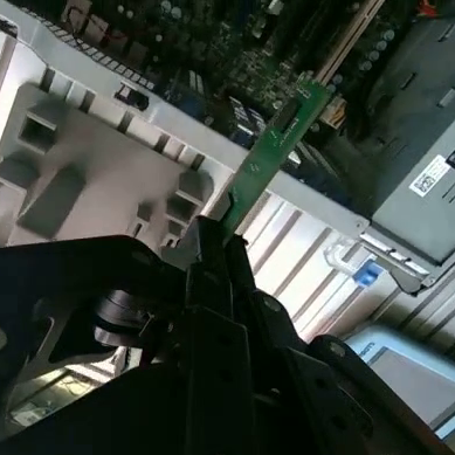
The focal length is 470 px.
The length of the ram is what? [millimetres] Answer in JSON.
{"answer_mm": 56}
